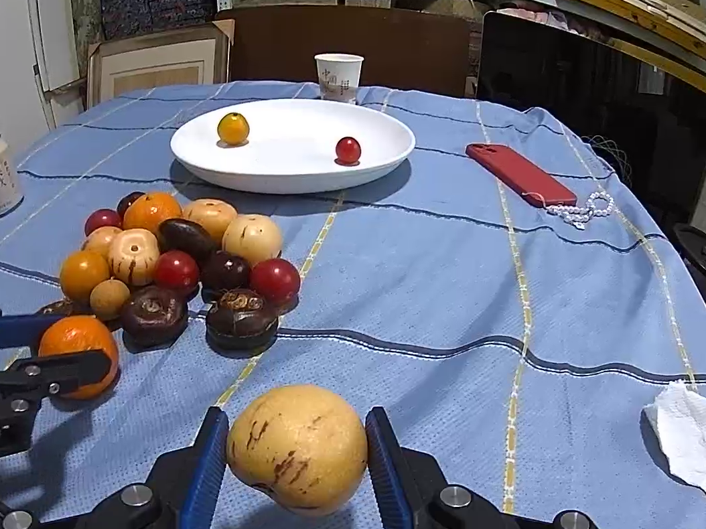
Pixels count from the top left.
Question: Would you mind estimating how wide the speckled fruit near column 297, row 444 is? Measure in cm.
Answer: 3.9 cm

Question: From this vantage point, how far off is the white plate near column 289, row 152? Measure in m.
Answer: 0.432 m

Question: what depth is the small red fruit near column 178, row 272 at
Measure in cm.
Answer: 25.5 cm

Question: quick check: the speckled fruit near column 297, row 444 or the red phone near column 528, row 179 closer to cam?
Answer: The speckled fruit

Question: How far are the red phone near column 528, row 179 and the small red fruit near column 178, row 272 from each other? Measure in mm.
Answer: 381 mm

